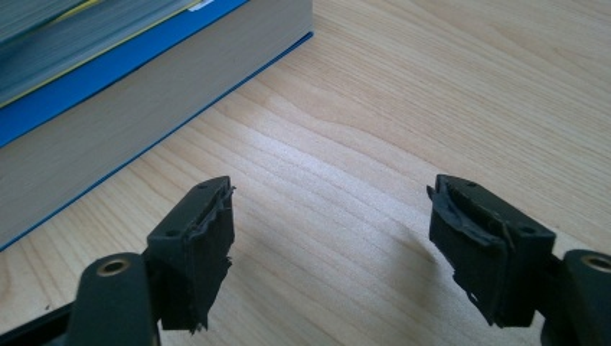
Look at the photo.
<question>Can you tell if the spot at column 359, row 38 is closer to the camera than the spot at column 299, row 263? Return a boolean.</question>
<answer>False</answer>
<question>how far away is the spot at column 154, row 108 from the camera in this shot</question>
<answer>Roughly 12.4 centimetres</answer>
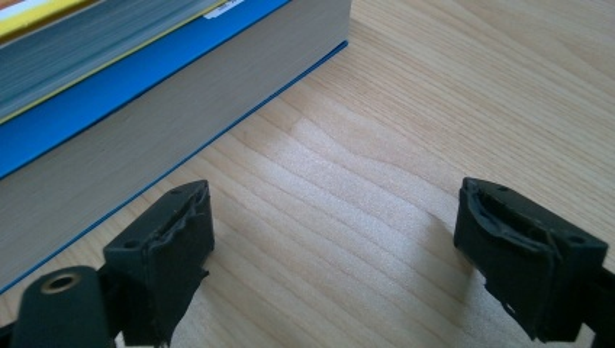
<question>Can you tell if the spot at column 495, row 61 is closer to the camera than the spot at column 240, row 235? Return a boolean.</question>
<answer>False</answer>
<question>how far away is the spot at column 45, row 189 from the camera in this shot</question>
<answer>Roughly 8.4 centimetres</answer>
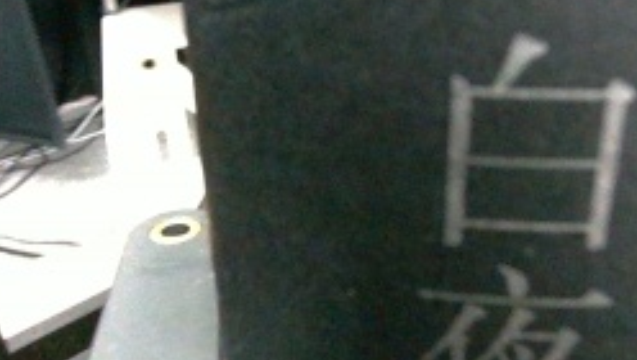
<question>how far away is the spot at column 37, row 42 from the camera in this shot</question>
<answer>Roughly 144.2 centimetres</answer>
